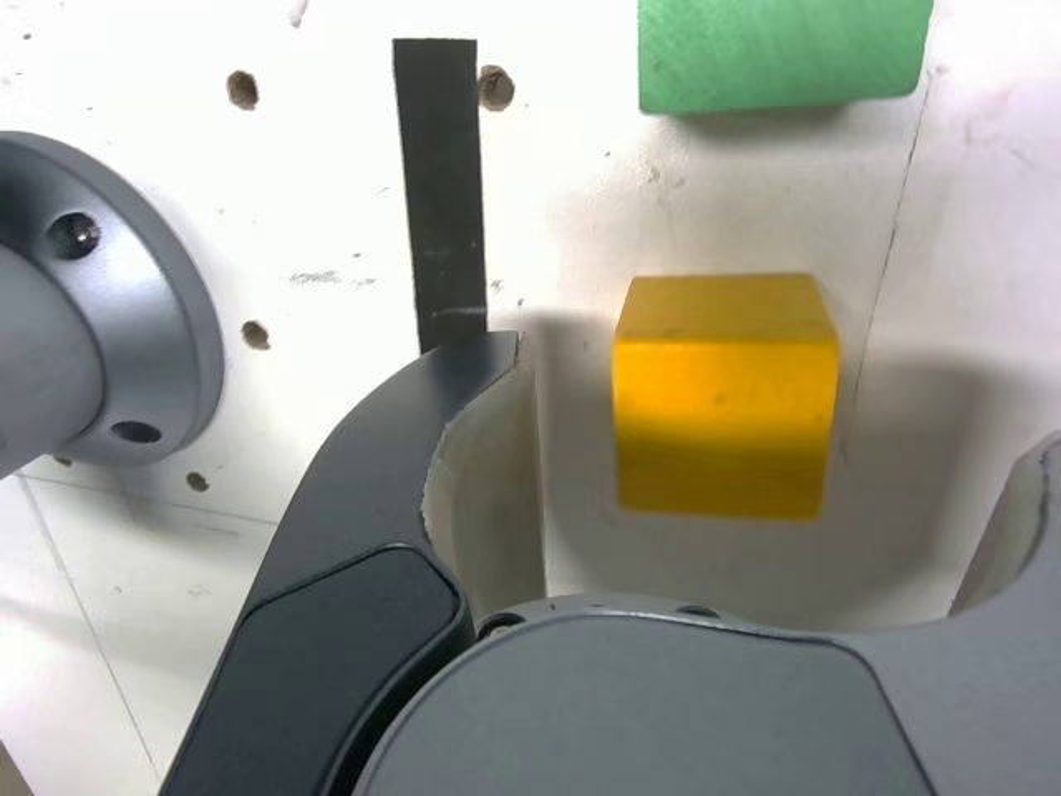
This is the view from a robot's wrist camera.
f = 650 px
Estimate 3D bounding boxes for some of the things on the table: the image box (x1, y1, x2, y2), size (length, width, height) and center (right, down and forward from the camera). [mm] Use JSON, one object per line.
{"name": "yellow block", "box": [613, 274, 841, 519], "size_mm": [40, 39, 40], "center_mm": [41, -3, 141]}

